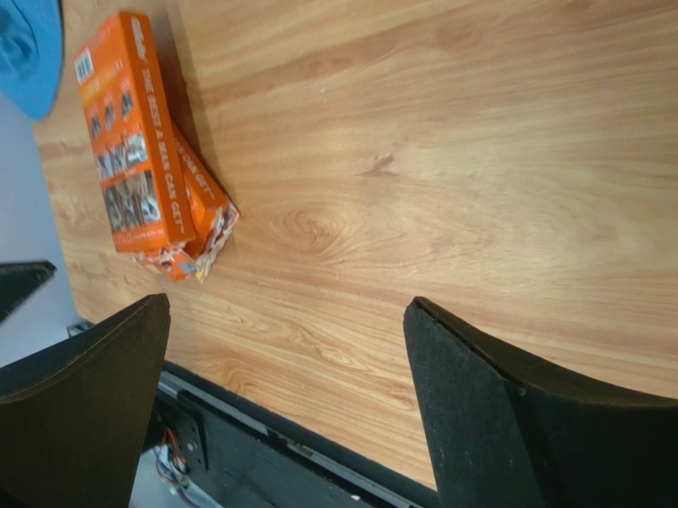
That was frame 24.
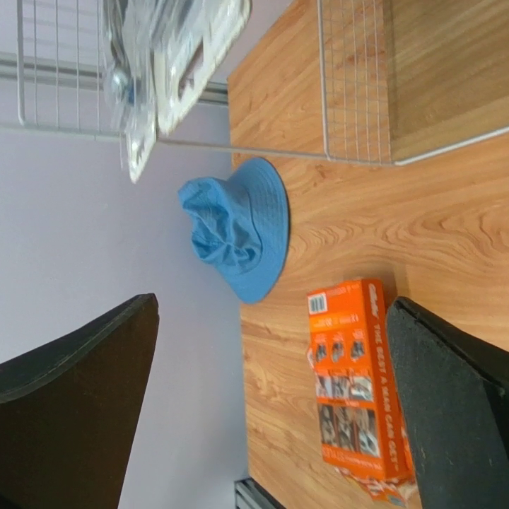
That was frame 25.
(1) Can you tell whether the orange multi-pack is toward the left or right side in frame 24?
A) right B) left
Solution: B
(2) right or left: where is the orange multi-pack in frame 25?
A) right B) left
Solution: A
